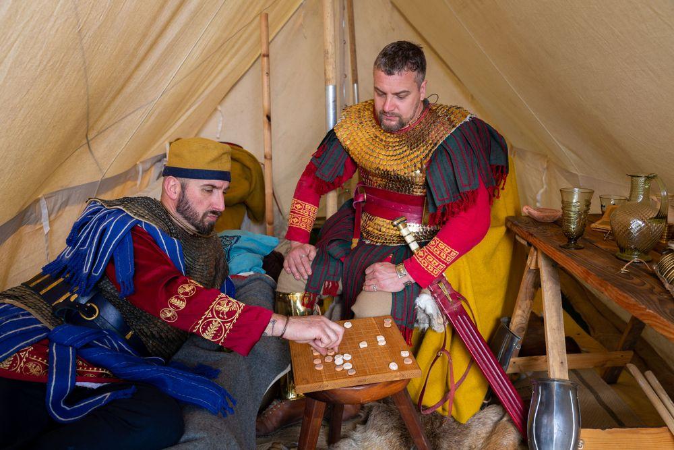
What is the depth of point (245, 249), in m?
2.469
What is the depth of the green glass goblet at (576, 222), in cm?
163.4
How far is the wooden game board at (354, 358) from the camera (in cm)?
140.6
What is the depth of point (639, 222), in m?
1.420
